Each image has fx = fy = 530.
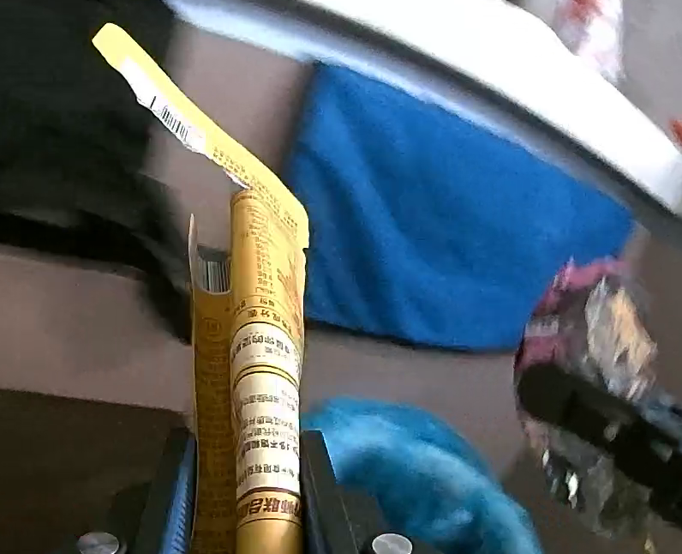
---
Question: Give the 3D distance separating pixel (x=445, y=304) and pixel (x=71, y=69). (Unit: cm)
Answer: 30.2

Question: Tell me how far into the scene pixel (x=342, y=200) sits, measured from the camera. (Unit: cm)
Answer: 32.3

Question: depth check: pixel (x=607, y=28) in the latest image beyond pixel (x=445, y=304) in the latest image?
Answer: yes

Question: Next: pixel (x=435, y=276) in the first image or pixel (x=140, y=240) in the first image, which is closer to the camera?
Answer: pixel (x=140, y=240) in the first image

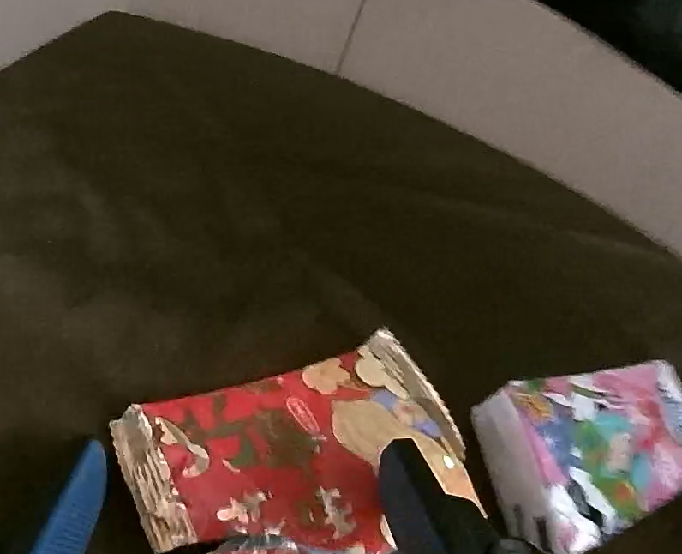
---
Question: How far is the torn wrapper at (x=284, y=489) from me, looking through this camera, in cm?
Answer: 11.6

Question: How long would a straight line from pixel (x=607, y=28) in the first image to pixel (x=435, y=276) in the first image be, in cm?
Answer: 54.4

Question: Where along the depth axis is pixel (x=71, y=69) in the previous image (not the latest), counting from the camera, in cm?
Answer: 23.1

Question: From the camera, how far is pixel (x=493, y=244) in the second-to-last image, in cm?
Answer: 39.0

